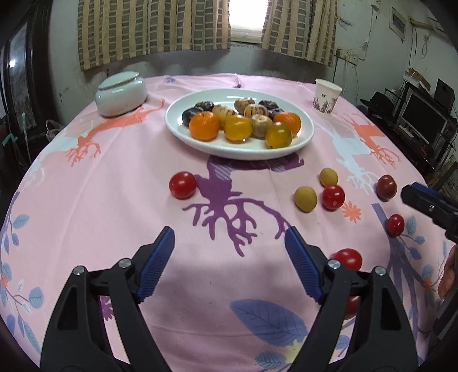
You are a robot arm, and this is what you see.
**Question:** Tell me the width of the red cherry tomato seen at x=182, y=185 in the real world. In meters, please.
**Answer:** 0.030

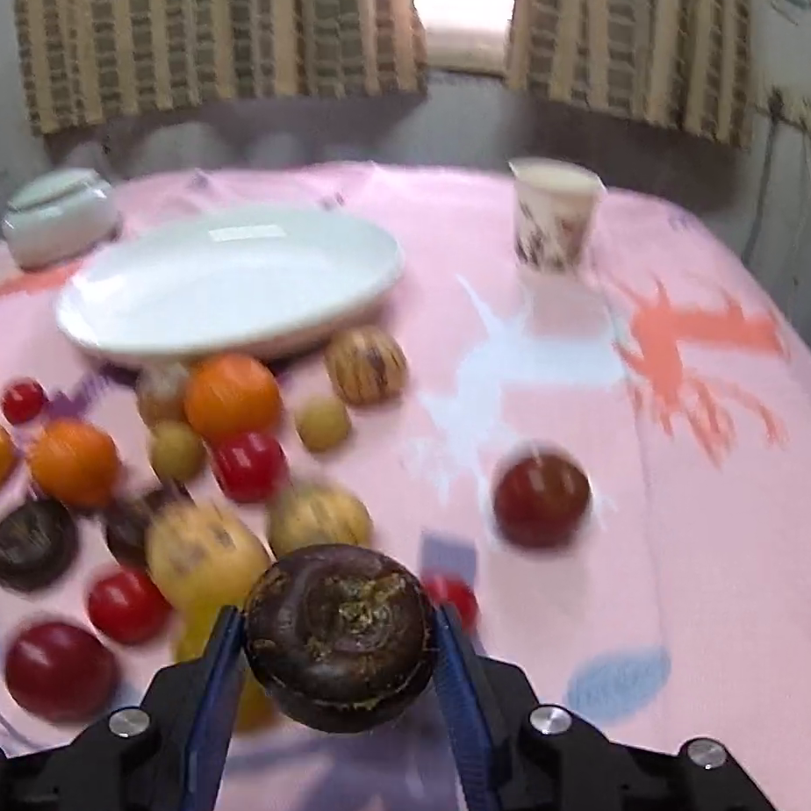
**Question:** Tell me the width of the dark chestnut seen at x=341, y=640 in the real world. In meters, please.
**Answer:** 0.039

